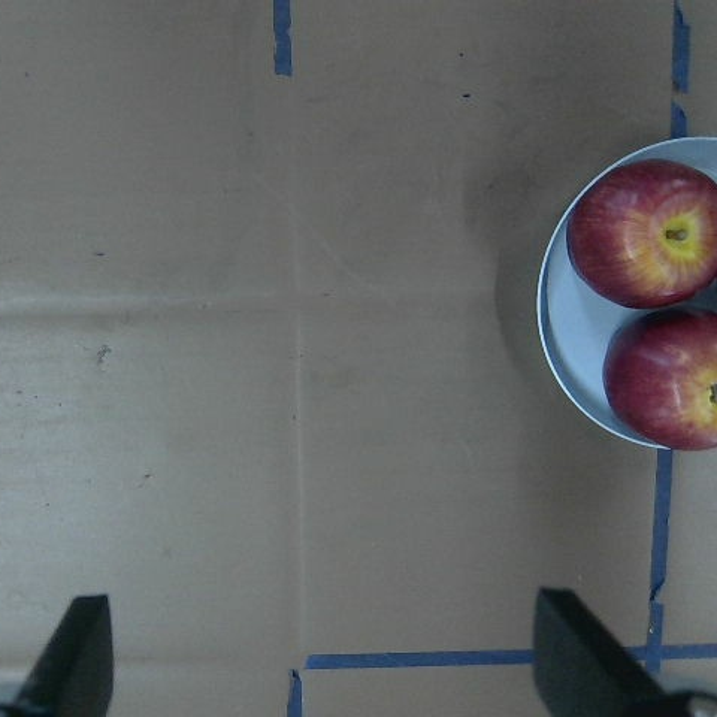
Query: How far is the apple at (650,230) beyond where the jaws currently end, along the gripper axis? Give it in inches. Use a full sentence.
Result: In the gripper's forward direction, the gap from the tips to the apple at (650,230) measures 7.9 inches.
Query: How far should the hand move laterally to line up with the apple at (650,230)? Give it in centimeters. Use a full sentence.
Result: Compared with the fingertips, the apple at (650,230) sits off to the side by 18.0 centimeters right.
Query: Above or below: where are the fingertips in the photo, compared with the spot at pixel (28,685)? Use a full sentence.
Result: The fingertips appear above the spot at pixel (28,685) in the photo.
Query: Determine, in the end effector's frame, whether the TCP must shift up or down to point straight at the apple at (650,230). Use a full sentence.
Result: For pointing at the apple at (650,230), the required vertical shift in the end effector's frame is up.
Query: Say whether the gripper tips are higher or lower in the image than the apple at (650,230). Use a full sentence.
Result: The gripper tips are lower in the image.
